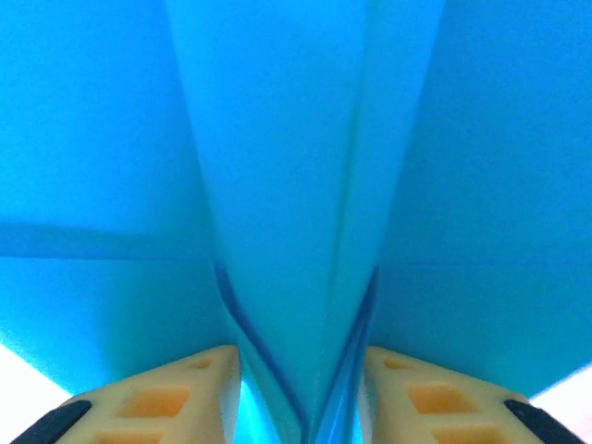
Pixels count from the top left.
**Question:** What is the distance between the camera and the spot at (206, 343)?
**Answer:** 8.4 cm

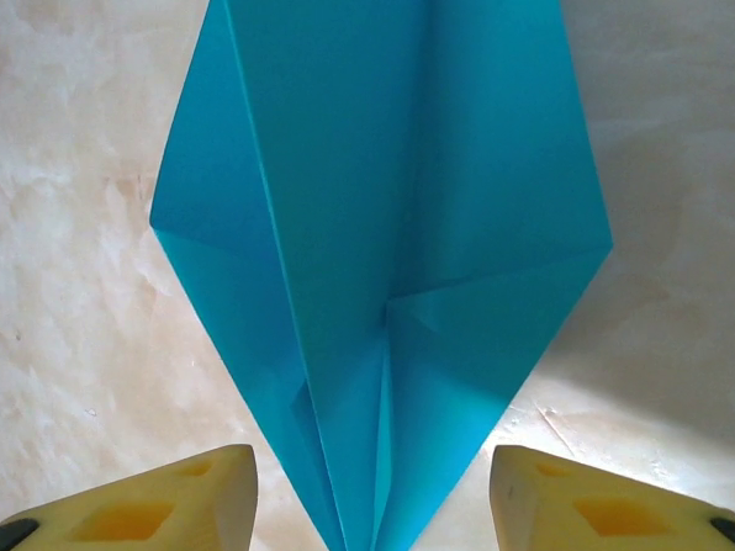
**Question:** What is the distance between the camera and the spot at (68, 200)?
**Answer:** 19.0 cm

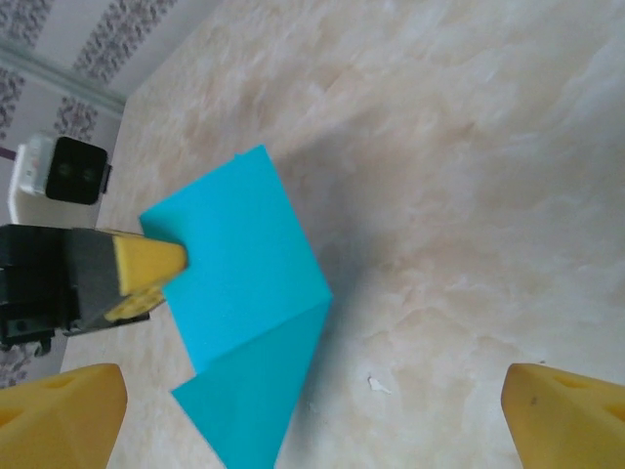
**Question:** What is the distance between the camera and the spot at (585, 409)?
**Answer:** 6.8 cm

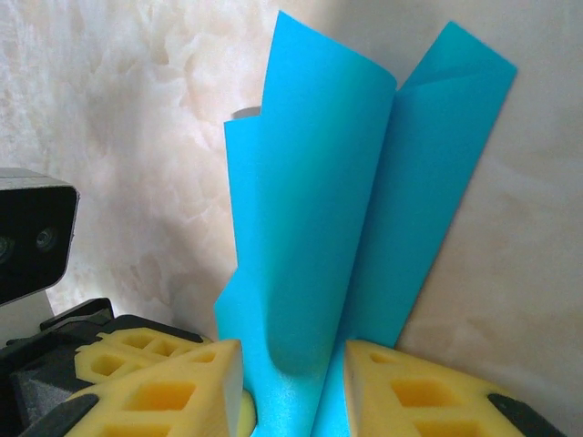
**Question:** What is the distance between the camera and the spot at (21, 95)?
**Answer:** 32.2 cm

